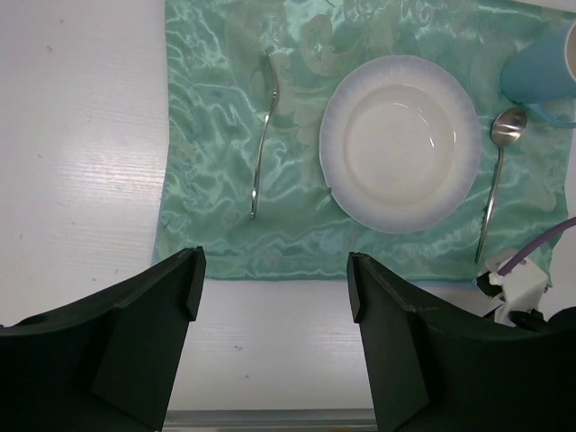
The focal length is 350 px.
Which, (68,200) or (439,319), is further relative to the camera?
(68,200)

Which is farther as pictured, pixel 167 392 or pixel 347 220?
pixel 347 220

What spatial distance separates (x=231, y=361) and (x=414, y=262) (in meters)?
0.267

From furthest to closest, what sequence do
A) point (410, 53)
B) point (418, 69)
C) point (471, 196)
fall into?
point (471, 196)
point (410, 53)
point (418, 69)

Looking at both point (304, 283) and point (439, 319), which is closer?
point (439, 319)

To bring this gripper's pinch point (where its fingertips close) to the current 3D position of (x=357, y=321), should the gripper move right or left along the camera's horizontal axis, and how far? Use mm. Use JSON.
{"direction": "right", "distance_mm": 33}

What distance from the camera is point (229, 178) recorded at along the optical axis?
16.33 inches

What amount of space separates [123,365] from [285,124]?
36.9 cm

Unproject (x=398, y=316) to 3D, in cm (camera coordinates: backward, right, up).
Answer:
(-8.9, 2.8, -2.4)

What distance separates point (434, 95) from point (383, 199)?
13.9 cm

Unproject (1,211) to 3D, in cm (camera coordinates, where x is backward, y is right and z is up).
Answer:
(-38.2, -31.4, 0.9)

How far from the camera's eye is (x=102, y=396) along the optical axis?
0.076 m

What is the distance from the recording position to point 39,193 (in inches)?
15.25

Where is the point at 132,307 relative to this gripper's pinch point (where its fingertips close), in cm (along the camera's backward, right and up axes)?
(6.0, -3.4, -0.6)

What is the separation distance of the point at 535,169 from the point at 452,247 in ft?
0.539

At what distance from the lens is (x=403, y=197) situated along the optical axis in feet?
1.455

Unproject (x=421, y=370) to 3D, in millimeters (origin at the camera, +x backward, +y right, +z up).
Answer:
(-74, 28, -32)

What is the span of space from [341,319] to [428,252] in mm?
146

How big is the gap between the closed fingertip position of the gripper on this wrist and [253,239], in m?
0.277

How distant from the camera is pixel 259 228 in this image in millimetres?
424

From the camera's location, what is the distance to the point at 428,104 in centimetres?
43.4

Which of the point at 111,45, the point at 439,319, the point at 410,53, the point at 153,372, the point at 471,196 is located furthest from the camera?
the point at 471,196

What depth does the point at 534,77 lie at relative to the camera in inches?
16.48

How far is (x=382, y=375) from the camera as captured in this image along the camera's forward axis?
10.4 centimetres

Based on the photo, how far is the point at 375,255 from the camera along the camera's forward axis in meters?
0.453

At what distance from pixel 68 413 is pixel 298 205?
36.8cm

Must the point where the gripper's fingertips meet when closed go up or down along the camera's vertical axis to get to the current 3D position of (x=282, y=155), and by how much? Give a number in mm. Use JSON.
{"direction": "up", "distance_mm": 93}
